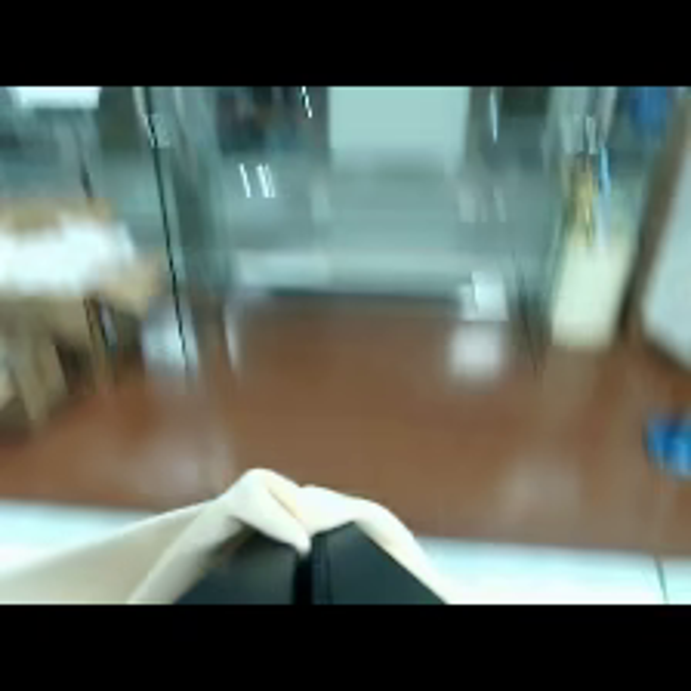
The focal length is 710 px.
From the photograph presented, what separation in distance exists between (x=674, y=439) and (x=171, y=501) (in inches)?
28.82

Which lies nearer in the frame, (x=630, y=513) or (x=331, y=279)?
(x=630, y=513)

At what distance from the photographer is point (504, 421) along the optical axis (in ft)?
3.583

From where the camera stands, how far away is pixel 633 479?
0.976 meters

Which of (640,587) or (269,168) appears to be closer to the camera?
(640,587)

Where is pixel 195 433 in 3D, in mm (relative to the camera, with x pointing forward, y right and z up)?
(1097, -162, -77)

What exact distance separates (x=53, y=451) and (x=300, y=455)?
1.238 feet

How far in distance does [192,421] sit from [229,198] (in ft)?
1.577

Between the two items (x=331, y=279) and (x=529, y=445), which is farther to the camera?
(x=331, y=279)

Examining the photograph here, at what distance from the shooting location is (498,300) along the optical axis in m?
1.416

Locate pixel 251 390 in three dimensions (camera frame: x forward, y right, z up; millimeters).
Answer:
(1180, -81, -11)

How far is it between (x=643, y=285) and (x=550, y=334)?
0.175 meters

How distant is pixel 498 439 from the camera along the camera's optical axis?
1056 mm

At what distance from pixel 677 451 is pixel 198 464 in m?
0.688

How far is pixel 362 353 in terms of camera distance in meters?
1.257

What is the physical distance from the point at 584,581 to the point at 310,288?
81.1 centimetres

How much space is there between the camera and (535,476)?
0.991 metres

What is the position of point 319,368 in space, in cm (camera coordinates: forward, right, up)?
(122.4, 3.3, 2.6)

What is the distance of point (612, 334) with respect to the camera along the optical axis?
1278 millimetres

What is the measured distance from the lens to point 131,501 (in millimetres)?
980

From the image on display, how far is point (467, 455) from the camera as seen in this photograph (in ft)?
3.384
